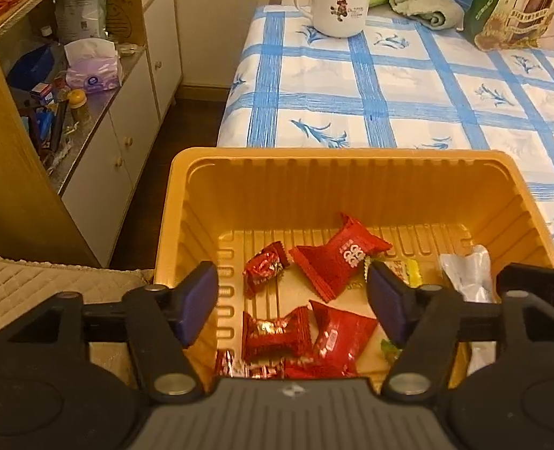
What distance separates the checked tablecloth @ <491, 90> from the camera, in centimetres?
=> 46.8
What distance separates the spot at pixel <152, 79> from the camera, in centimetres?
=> 115.9
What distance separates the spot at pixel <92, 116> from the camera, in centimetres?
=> 83.6
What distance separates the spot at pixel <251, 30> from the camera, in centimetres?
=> 52.6
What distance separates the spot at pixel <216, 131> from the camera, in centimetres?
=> 141.1
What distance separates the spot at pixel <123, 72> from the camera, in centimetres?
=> 94.5
